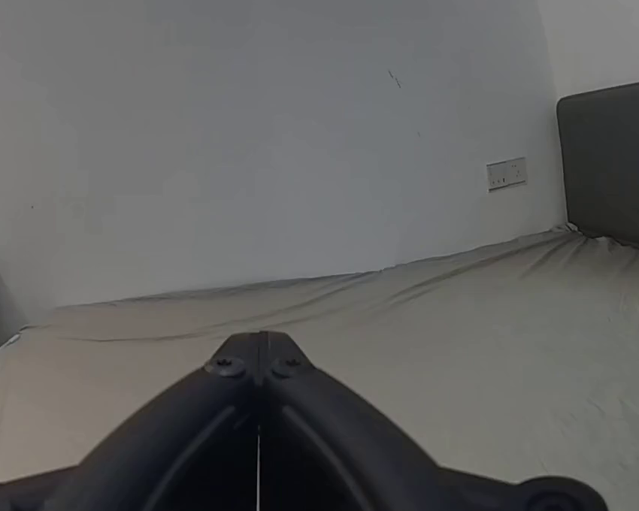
Looking through the camera, the spot at column 74, row 225 is about 1.4 m away.
The additional distance from the camera to the spot at column 187, row 310, beyond the spot at column 16, row 395, is 0.5 m.
A straight line from the spot at column 391, row 53 to the spot at column 187, row 310 would be 1.1 m long.
The camera is separated from the spot at column 582, row 257 by 1.2 m.
Between the spot at column 334, row 187 and the spot at column 582, row 257, the distance is 0.9 m.
